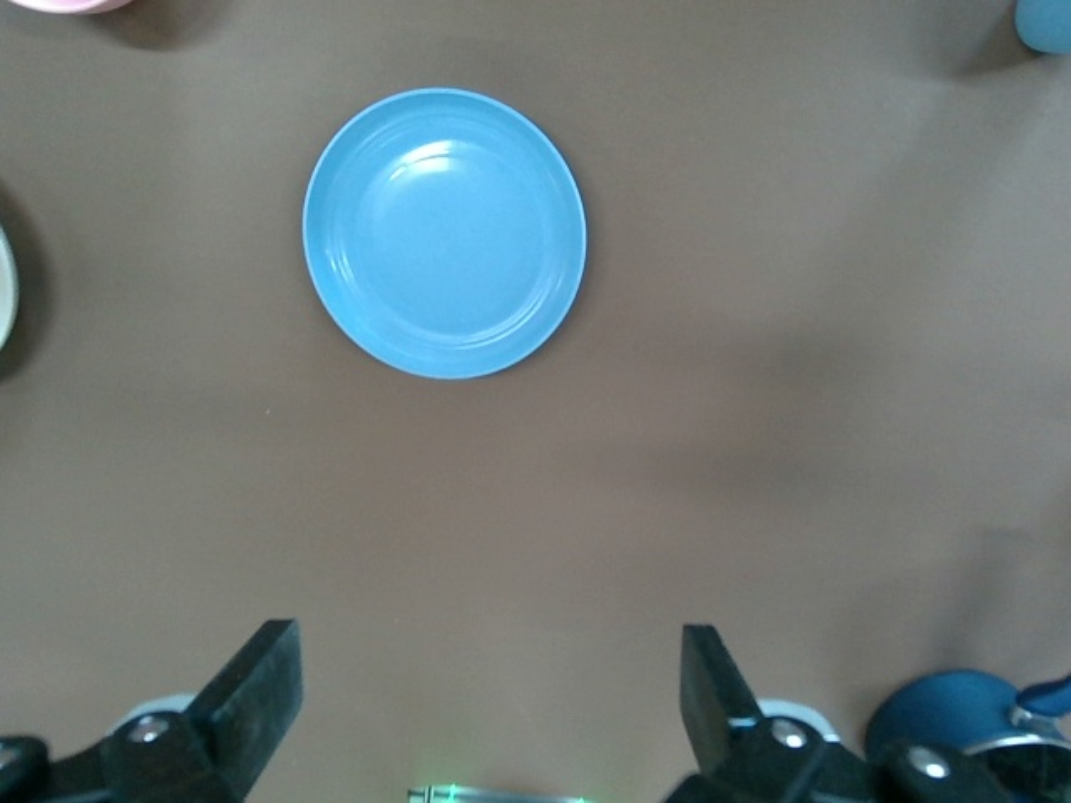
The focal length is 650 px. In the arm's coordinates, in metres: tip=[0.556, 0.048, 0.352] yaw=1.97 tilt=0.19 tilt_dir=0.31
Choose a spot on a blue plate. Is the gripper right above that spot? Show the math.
Blue plate: pixel (447, 233)
Where the gripper would land: (527, 351)
Gap right in the image ≈ -0.057 m
Gap up in the image ≈ 0.086 m
Image right, in the arm's axes = (cos(yaw), sin(yaw)) = (cos(1.97), sin(1.97)) = (-0.389, 0.921)
Image up, in the arm's axes = (-sin(yaw), cos(yaw)) = (-0.921, -0.389)
Move = gap right × image right + gap up × image up = -0.057 × (-0.389, 0.921) + 0.086 × (-0.921, -0.389) = (-0.057, -0.086) m
Goal = tip + move = (0.556, 0.048) + (-0.057, -0.086) = (0.499, -0.038) m
Length of the move = √((-0.057)² + (-0.086)²) = 0.103 m
Lined up (within 0.02 m)? 0.103 ≥ 0.02, so no
